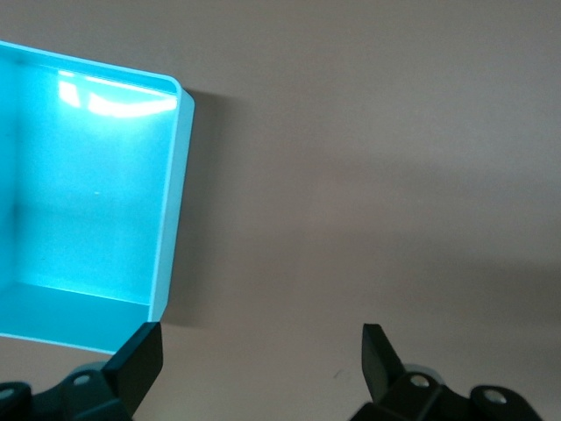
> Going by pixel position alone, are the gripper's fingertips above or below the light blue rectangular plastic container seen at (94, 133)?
Below.
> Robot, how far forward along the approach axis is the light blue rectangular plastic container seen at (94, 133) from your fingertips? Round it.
29 cm.
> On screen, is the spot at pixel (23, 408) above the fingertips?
No.
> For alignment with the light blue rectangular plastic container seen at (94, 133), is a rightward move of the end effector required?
No.
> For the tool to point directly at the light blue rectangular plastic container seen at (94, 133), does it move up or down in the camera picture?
Up.
